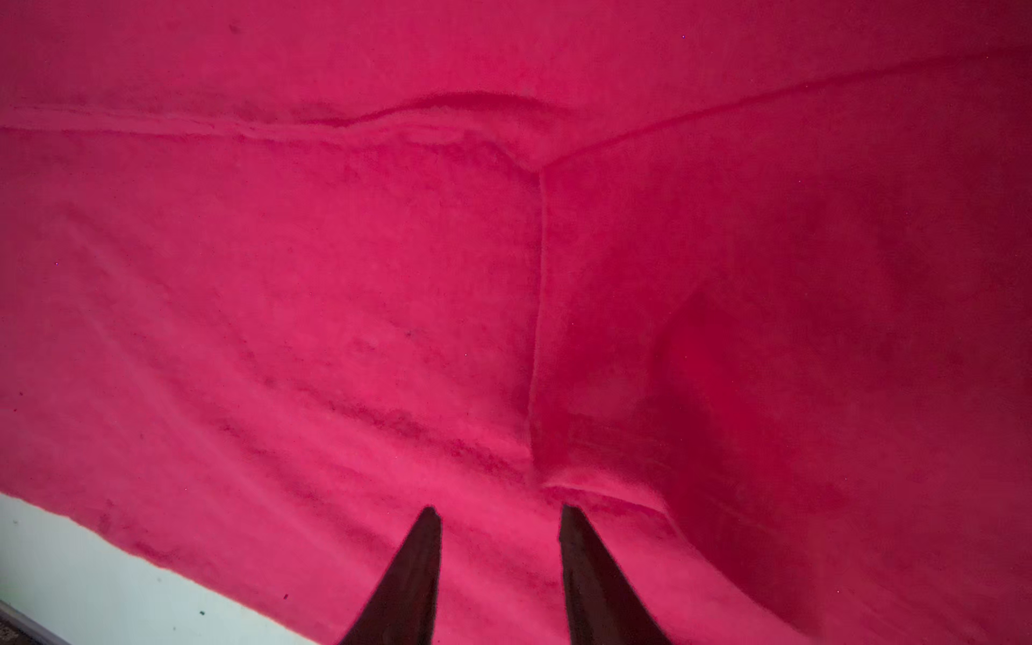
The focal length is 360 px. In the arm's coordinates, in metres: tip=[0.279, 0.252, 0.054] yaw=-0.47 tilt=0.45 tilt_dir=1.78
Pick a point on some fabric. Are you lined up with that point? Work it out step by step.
Fabric: at (492, 263)
Where the gripper would land: (524, 456)
Offset right in the image ≈ -0.011 m
Offset up in the image ≈ 0.065 m
Image right, in the arm's axes = (cos(yaw), sin(yaw)) = (cos(-0.47), sin(-0.47)) = (0.892, -0.453)
Image up, in the arm's axes = (-sin(yaw), cos(yaw)) = (0.453, 0.892)
Move = offset right * image right + offset up * image up = -0.011 * (0.892, -0.453) + 0.065 * (0.453, 0.892) = (0.020, 0.063) m
Target = tip + move = (0.279, 0.252) + (0.020, 0.063) = (0.299, 0.315) m
Distance to move = sqrt(0.020^2 + 0.063^2) = 0.066 m
Lined up (within 0.02 m)? 0.066 >= 0.02, so no
